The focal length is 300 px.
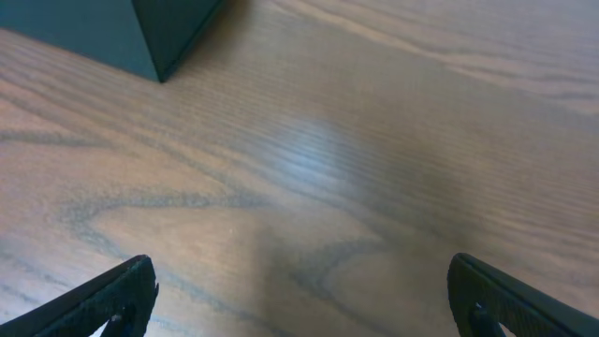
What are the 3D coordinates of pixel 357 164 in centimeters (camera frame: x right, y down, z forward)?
(4.2, -0.2, 21.4)

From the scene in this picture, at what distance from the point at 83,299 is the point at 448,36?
1.112 ft

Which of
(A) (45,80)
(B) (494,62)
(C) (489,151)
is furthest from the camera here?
(B) (494,62)

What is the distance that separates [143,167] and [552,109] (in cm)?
33.8

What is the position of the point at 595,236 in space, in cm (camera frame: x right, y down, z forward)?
(21.3, 4.9, 21.5)

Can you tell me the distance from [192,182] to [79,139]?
0.079 meters

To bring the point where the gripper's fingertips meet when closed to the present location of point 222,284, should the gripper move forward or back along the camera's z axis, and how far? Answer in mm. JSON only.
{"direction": "forward", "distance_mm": 72}

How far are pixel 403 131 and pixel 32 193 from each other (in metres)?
0.247

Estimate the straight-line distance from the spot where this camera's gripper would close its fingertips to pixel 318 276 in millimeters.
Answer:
87

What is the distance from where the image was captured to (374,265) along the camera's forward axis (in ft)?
0.603

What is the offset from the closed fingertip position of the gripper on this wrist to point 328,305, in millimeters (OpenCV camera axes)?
(18, 43, 75)

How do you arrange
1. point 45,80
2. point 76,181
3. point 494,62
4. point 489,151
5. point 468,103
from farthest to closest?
point 494,62 > point 468,103 > point 489,151 > point 45,80 > point 76,181

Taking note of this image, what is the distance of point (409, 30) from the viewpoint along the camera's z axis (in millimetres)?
290

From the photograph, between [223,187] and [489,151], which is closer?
[223,187]

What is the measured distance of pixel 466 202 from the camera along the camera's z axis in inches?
8.38

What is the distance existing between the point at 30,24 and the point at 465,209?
0.330m

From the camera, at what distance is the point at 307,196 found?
0.198 meters

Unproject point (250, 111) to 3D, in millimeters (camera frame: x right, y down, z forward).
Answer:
(-34, -40, 221)

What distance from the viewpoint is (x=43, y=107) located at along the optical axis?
199mm

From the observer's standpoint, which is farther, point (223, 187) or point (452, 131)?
point (452, 131)

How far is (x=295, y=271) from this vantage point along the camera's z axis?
0.176 m

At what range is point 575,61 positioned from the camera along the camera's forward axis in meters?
0.305

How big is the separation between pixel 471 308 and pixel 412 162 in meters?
0.152

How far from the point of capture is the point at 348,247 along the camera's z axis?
0.611 ft

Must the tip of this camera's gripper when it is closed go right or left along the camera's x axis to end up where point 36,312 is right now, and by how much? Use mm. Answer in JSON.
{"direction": "left", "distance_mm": 55}

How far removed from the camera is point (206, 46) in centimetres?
24.4

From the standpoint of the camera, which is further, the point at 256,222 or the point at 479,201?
the point at 479,201
